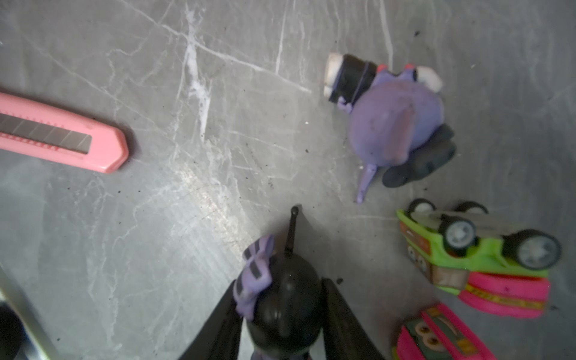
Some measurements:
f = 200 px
The pink utility knife near <62, 133> and the overturned green-pink car near <477, 259>: which one is nearer to the camera?
Options: the overturned green-pink car | the pink utility knife
the overturned green-pink car
How far is the overturned green-pink car near <477, 259> from point <73, 97>?
Options: 5.0 inches | 8.4 inches
8.4 inches
Quick one: point <73, 97> or the pink car near <442, 337>, which is farther out from the camera?
Options: point <73, 97> | the pink car near <442, 337>
point <73, 97>
Please tell me whether point <490, 118> or the purple figurine near <392, 121> is farther from the camera.
Options: point <490, 118> | the purple figurine near <392, 121>
point <490, 118>
how far is the purple figurine near <392, 121> from the pink car near <442, 337> in real life
Options: 1.9 inches | 3.4 inches
3.4 inches
